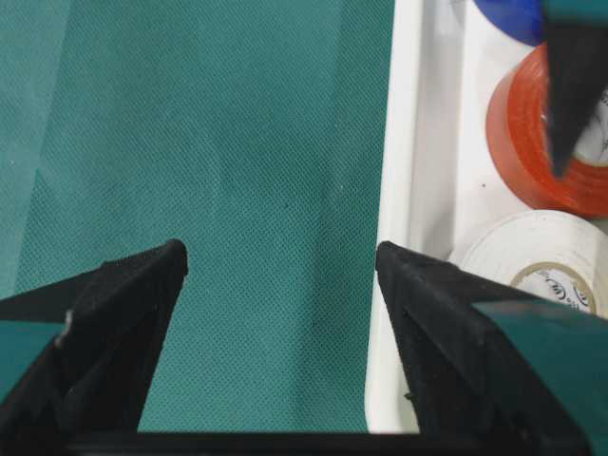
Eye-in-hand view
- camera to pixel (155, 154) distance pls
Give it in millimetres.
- Roughly 239 mm.
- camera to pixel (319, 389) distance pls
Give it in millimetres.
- Roughly 233 mm.
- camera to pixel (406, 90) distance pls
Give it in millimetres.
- Roughly 210 mm.
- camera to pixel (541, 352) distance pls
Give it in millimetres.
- Roughly 83 mm.
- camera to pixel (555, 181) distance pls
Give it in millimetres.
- Roughly 233 mm.
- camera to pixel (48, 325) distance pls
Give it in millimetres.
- Roughly 92 mm.
